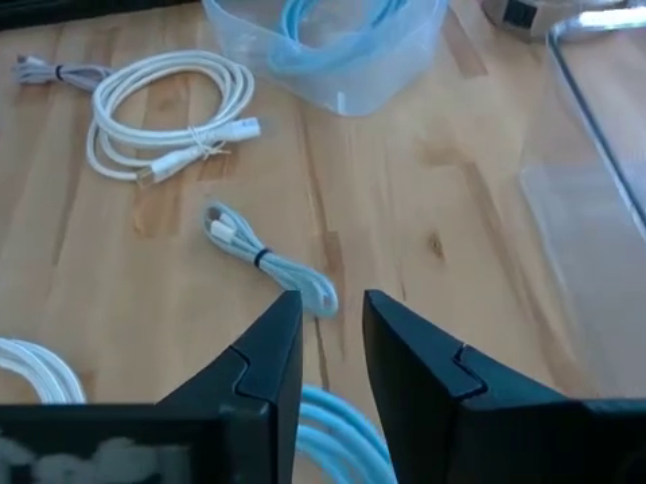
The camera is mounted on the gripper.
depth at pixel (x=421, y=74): 38.8 cm
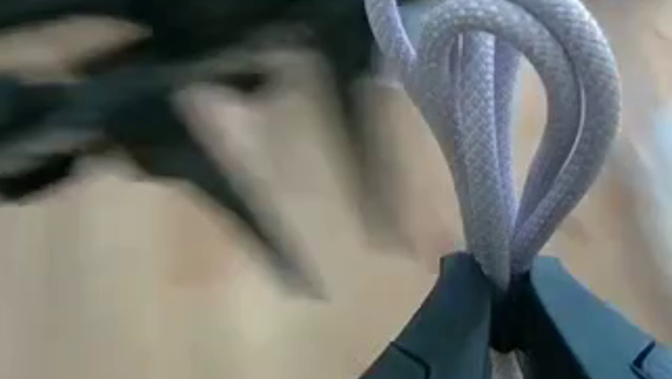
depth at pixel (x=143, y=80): 20.6 cm
